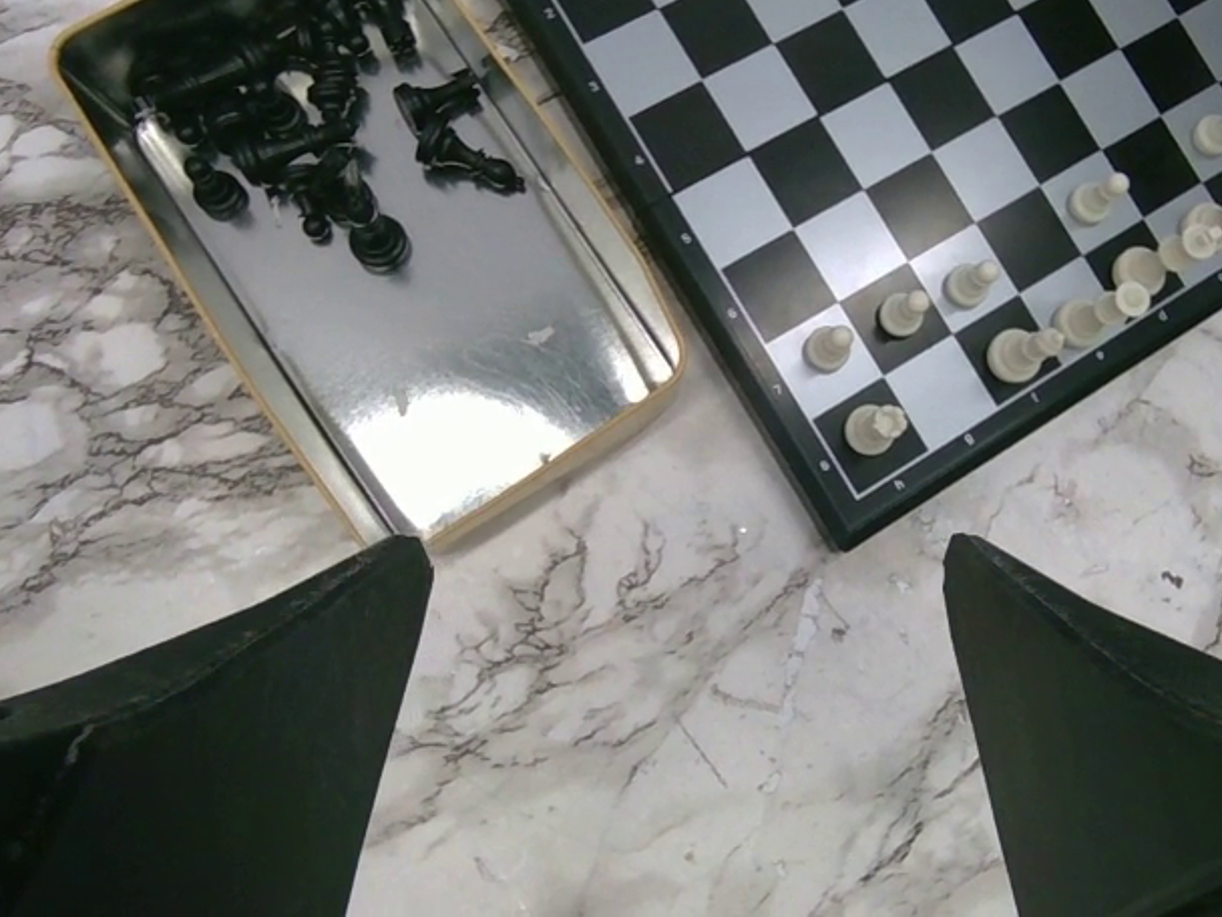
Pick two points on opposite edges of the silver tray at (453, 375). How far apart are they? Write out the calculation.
True size: about 13.8 cm
Opposite edges: (208, 322), (539, 112)
Apparent size = sqrt((539 - 208)^2 + (322 - 112)^2) = 392 px
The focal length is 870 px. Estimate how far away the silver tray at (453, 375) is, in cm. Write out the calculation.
Distance = focal length * true size / apparent size = 870 * 13.8 / 392 = 30.6 cm
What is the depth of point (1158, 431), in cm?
34.9
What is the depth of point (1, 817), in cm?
6.0
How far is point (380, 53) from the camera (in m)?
0.32
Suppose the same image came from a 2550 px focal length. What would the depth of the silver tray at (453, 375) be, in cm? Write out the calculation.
Distance = focal length * true size / apparent size = 2550 * 13.8 / 392 = 89.8 cm
